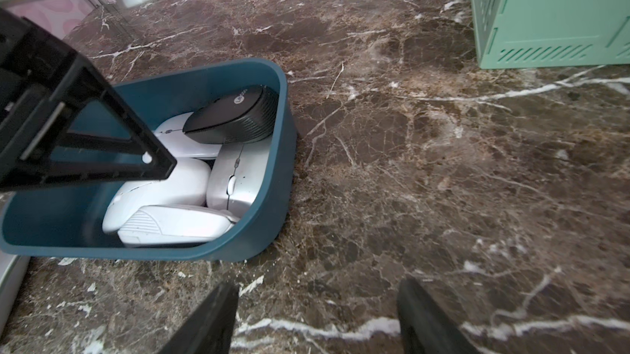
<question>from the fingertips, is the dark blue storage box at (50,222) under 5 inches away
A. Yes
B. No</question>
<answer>B</answer>
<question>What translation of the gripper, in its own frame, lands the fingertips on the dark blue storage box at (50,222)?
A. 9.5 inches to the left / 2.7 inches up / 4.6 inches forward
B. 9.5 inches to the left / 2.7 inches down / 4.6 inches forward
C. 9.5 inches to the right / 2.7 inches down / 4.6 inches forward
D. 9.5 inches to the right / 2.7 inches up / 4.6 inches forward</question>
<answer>B</answer>
